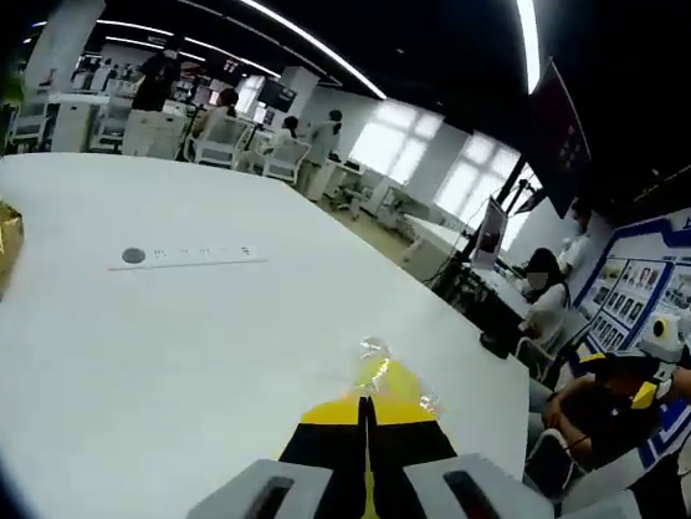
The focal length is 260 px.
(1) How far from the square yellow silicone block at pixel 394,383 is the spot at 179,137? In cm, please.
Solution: 319.4
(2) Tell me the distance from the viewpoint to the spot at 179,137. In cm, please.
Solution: 230.1
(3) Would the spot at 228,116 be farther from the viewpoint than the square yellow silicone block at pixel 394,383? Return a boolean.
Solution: true
